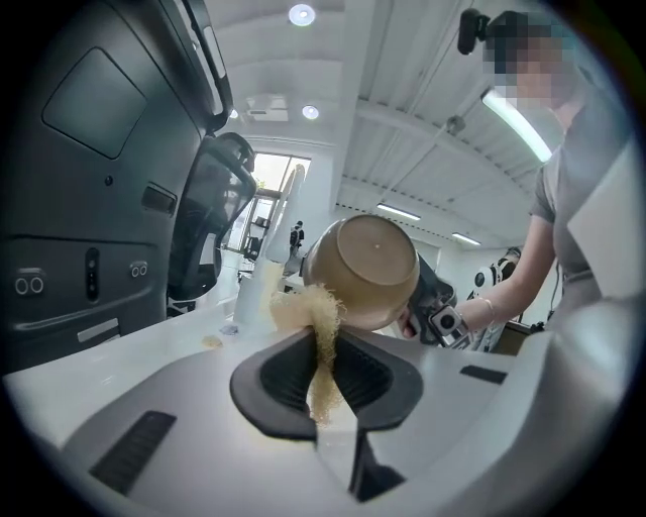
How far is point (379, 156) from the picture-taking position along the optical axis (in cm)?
221.7

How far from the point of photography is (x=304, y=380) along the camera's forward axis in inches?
3.32

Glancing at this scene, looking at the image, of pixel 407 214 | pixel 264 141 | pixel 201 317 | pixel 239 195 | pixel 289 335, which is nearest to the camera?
pixel 289 335

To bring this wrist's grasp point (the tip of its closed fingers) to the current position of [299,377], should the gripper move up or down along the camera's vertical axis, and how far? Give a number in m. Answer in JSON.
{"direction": "down", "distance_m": 0.027}

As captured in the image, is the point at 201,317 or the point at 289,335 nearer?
the point at 289,335

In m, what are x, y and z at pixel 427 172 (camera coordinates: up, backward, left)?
(1.401, -2.173, -1.875)

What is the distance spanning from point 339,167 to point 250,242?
6.702 feet

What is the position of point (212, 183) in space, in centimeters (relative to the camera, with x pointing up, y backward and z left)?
(29.0, -53.2, 46.0)

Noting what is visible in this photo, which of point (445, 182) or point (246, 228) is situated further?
point (246, 228)

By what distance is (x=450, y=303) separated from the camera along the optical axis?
16.7 centimetres

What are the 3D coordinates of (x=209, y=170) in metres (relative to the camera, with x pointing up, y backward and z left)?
(0.330, -0.490, 0.451)

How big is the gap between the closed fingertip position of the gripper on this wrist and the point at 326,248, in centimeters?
5.6

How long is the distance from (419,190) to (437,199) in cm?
54.0

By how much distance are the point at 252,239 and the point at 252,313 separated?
236.3cm

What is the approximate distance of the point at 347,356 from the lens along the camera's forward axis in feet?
0.270

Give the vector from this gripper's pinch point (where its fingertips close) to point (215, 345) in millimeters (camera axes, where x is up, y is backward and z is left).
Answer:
(-110, -96, 190)

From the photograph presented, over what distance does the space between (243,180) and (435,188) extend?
3.382m

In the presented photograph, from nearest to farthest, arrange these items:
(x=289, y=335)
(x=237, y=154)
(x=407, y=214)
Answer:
(x=289, y=335)
(x=237, y=154)
(x=407, y=214)

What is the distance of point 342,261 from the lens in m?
0.105

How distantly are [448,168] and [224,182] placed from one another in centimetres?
301.3

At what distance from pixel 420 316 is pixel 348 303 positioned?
0.449 ft

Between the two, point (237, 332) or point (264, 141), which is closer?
point (237, 332)

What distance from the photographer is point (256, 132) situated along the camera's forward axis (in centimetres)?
391.9

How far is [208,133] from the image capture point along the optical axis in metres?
0.332

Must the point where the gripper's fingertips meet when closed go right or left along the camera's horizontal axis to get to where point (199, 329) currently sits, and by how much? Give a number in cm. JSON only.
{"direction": "left", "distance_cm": 22.9}

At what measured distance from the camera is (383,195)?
3166mm

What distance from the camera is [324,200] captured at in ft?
14.484
